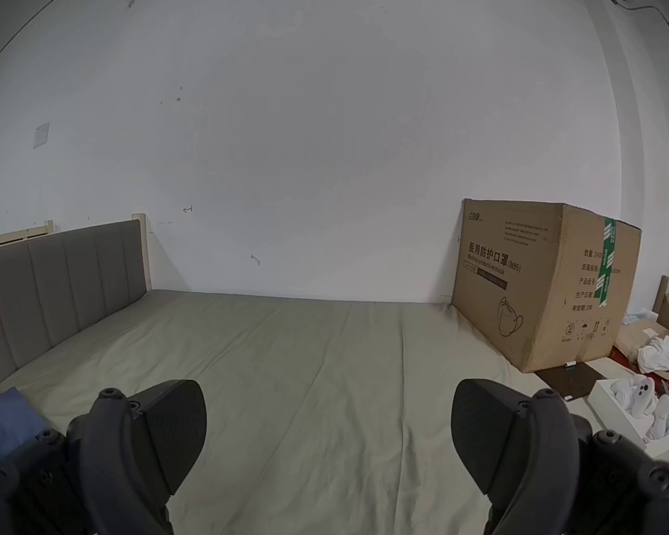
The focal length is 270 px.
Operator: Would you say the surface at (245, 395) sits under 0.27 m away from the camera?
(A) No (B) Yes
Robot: A
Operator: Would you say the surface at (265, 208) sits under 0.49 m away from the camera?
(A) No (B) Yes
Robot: A
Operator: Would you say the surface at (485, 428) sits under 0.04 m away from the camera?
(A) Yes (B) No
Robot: B
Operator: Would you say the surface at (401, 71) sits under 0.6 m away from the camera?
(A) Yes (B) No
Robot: B
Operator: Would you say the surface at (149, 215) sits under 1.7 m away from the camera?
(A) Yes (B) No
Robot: A
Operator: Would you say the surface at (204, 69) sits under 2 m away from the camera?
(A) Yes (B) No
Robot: A
